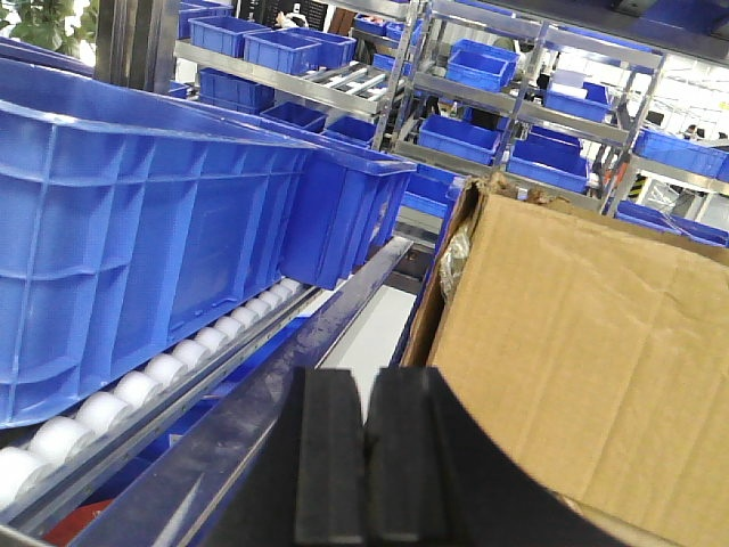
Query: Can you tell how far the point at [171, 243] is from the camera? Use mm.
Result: ~399 mm
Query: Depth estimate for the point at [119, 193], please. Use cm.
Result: ~31.7 cm
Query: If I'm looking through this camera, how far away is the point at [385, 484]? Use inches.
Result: ~3.2 in
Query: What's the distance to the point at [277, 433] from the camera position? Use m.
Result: ~0.091 m
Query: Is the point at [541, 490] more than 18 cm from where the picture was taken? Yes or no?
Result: no
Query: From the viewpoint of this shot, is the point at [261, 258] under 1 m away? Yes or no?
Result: yes
